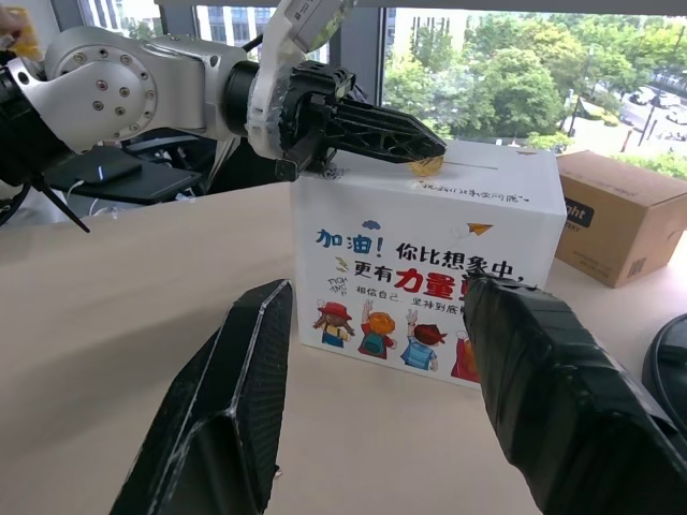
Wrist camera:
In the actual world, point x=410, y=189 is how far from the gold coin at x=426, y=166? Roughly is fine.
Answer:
3 centimeters
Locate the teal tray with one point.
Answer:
There isn't a teal tray in this view.
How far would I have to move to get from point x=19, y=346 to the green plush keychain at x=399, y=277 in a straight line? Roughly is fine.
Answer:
I don't see any green plush keychain in this image.
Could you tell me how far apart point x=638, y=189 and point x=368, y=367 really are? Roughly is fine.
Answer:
29 centimeters
